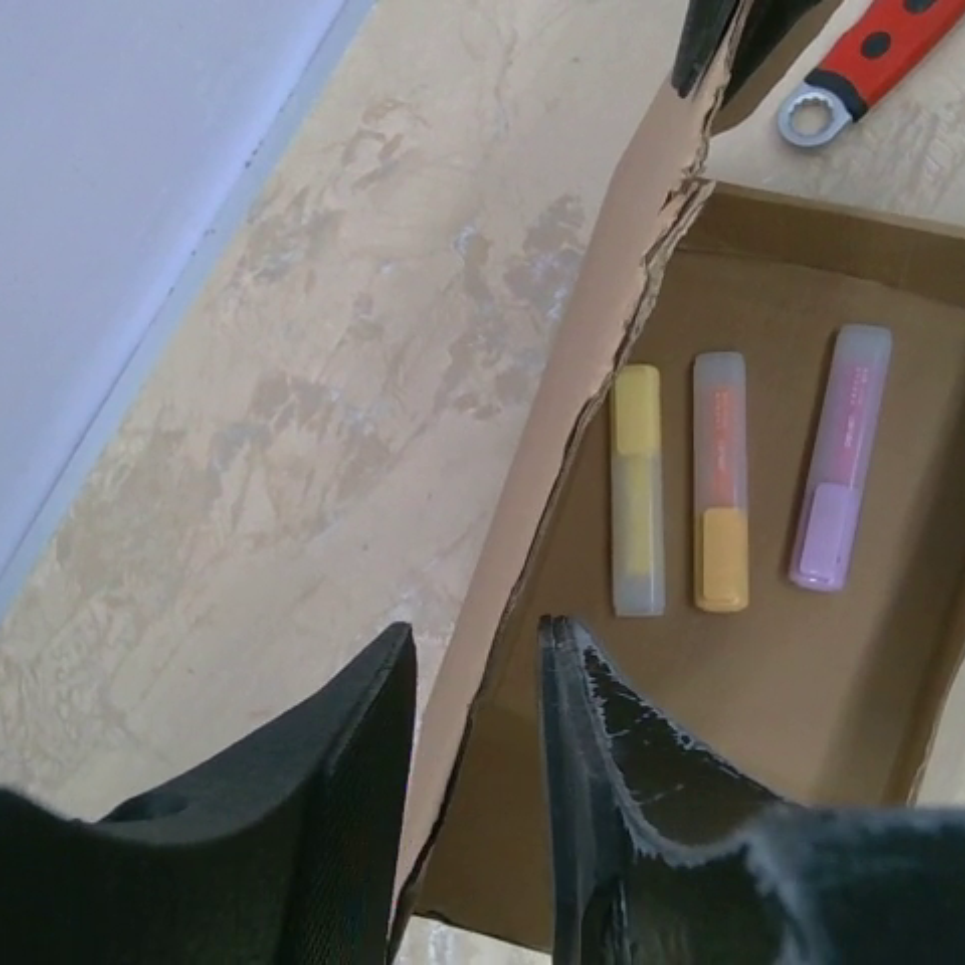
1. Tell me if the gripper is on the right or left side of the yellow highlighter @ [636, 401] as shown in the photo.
left
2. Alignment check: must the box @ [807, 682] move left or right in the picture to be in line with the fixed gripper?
left
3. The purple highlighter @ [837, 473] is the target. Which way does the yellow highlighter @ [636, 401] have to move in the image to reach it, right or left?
right
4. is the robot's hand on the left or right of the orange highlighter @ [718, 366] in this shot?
left
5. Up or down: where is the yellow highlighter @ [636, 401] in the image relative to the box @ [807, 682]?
up
